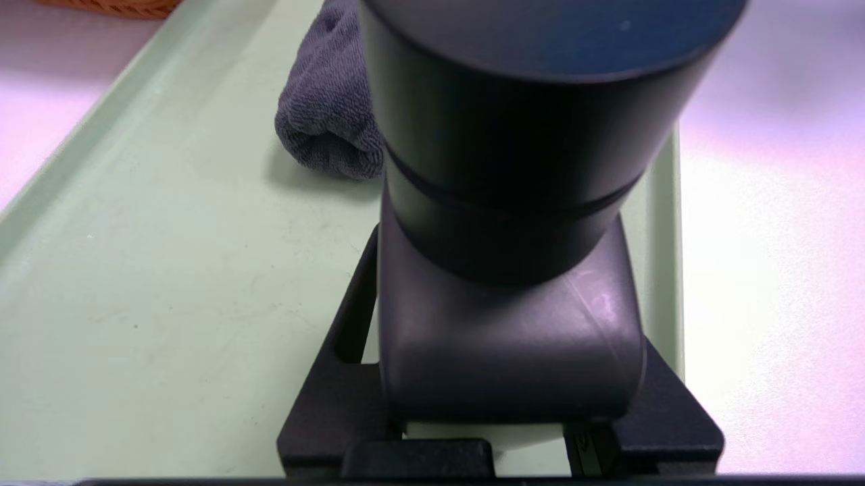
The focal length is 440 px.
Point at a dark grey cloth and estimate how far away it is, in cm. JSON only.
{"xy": [326, 122], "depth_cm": 16.8}
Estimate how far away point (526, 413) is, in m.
0.068
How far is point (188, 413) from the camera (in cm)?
15.1
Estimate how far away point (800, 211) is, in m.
0.186
